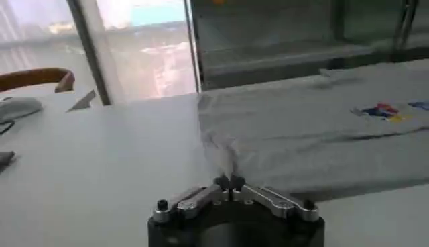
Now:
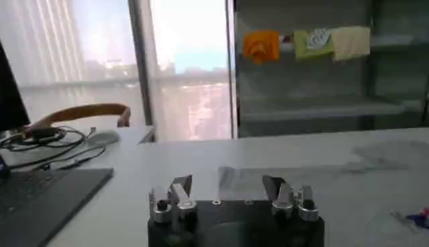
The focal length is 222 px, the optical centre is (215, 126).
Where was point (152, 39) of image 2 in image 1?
out of view
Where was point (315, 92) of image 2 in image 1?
[283, 39]
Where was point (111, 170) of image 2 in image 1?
[11, 153]
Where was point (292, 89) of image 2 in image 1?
[259, 36]
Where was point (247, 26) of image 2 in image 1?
out of view
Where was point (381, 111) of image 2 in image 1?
[352, 54]
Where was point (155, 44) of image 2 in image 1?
out of view
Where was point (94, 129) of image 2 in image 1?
[7, 99]
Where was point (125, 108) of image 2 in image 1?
[65, 74]
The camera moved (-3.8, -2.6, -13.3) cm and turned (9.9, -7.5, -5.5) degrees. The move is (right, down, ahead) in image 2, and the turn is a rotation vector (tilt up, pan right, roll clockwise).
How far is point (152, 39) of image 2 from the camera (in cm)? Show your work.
Match in image 1: out of view, so can't triangulate
Depth by eye ≈ 171.3 cm
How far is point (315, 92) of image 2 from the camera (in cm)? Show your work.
Match in image 1: (283, 39)
Lens distortion: small
Without the rotation = (283, 39) rotated by (-9.9, 7.5, 5.5) degrees = (318, 86)
Parallax in y = 86 - 92 = -6 px, too small to triangulate
Depth by eye ≈ 155.9 cm
